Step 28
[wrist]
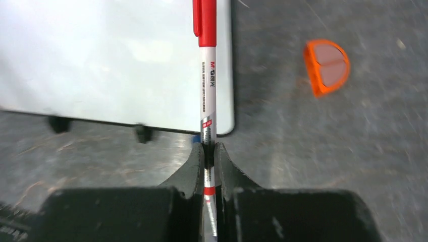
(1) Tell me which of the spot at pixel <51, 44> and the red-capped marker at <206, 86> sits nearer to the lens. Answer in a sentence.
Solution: When the spot at pixel <51, 44> and the red-capped marker at <206, 86> are compared by distance to the camera, the closer is the red-capped marker at <206, 86>.
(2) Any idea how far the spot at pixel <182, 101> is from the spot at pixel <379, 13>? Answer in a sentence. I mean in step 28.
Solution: distance from the spot at pixel <182, 101> to the spot at pixel <379, 13> is roughly 27.2 centimetres
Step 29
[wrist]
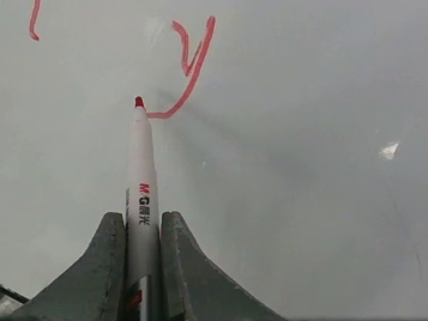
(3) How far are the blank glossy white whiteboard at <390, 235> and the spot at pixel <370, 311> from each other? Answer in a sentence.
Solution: From the blank glossy white whiteboard at <390, 235> to the spot at pixel <370, 311> it is 4.0 centimetres.
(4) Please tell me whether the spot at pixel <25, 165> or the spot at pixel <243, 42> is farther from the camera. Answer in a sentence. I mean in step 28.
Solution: Of the two, the spot at pixel <25, 165> and the spot at pixel <243, 42>, the farther is the spot at pixel <25, 165>.
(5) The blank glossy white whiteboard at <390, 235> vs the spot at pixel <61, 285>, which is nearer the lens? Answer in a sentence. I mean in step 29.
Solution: Between the blank glossy white whiteboard at <390, 235> and the spot at pixel <61, 285>, the one closer to the camera is the spot at pixel <61, 285>.
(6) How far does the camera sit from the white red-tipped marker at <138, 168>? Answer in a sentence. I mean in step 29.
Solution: By my estimate, the white red-tipped marker at <138, 168> is 15.9 centimetres from the camera.
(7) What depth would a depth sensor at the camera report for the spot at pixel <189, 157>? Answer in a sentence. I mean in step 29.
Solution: The estimated depth of the spot at pixel <189, 157> from the camera is 20.5 centimetres.
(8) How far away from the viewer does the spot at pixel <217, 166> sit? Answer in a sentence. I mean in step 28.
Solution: The z-distance from the camera to the spot at pixel <217, 166> is 10.3 centimetres.
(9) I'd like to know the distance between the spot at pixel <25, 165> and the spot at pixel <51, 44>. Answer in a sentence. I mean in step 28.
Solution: Going straight from the spot at pixel <25, 165> to the spot at pixel <51, 44> covers 24.8 centimetres.
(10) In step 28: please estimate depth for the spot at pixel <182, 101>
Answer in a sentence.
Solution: The estimated depth of the spot at pixel <182, 101> from the camera is 25.1 centimetres.
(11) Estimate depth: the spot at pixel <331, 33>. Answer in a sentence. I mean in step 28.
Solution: From where the picture was taken, the spot at pixel <331, 33> is about 28.3 centimetres away.
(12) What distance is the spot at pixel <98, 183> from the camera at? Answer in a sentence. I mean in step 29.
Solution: Seen from the camera, the spot at pixel <98, 183> lies at a depth of 22.6 centimetres.
